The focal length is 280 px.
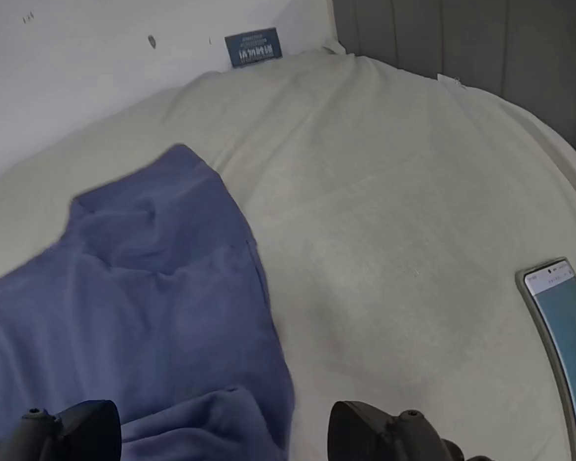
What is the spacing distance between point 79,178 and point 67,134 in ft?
2.011

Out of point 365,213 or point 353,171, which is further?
point 353,171

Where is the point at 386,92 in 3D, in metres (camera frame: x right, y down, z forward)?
(0.168, -0.226, 0.418)

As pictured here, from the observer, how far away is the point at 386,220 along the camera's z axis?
0.220 metres

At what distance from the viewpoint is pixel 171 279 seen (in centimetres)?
18.1

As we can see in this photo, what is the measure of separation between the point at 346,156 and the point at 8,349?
14.65 inches

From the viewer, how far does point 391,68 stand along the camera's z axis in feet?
1.806

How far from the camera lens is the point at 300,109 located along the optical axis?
1.266 feet

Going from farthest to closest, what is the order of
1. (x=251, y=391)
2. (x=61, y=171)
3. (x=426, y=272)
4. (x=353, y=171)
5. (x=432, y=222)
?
(x=61, y=171), (x=353, y=171), (x=432, y=222), (x=426, y=272), (x=251, y=391)

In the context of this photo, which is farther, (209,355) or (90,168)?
(90,168)

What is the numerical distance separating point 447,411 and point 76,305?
0.253 metres

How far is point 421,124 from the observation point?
327mm

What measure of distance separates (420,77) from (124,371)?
65.4cm

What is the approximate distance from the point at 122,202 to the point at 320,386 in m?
0.247

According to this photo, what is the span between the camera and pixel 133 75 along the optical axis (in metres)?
0.746

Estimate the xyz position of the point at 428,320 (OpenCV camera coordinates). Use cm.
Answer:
(9.1, 5.2, 16.0)

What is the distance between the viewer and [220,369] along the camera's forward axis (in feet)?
0.446

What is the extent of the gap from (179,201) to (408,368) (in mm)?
215

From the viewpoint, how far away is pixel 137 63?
0.729m

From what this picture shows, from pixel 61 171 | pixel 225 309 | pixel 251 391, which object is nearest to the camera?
pixel 251 391

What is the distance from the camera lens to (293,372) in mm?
145

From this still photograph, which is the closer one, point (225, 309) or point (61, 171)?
point (225, 309)

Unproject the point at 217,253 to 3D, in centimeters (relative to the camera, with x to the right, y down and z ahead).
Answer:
(-5.0, 1.6, 19.6)
